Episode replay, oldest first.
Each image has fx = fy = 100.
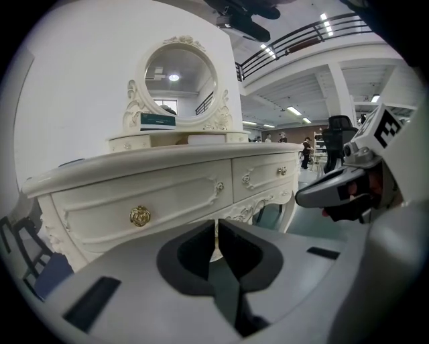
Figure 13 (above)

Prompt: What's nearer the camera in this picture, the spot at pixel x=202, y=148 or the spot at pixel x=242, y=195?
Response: the spot at pixel x=202, y=148

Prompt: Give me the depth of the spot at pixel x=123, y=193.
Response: 14.4 cm

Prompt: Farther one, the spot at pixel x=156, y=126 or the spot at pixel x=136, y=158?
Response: the spot at pixel x=156, y=126

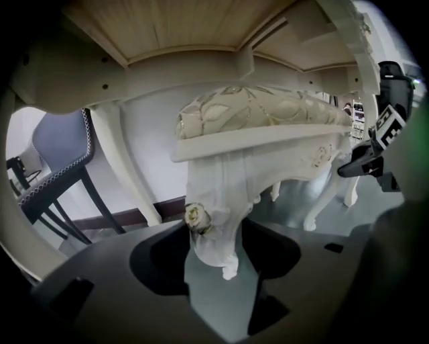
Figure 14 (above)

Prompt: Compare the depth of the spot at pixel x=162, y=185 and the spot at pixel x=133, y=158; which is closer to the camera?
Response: the spot at pixel x=133, y=158

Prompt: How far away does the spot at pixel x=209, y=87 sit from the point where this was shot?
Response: 31.8 cm

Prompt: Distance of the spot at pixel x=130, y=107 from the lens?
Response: 26.5 cm

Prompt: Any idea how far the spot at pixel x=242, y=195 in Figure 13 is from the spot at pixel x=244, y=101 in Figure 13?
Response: 443.2 cm

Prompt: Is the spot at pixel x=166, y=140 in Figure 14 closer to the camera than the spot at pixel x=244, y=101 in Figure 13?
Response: yes

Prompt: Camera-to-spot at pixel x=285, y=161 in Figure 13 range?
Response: 41.1 cm

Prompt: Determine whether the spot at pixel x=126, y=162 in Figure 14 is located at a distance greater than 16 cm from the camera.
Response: yes

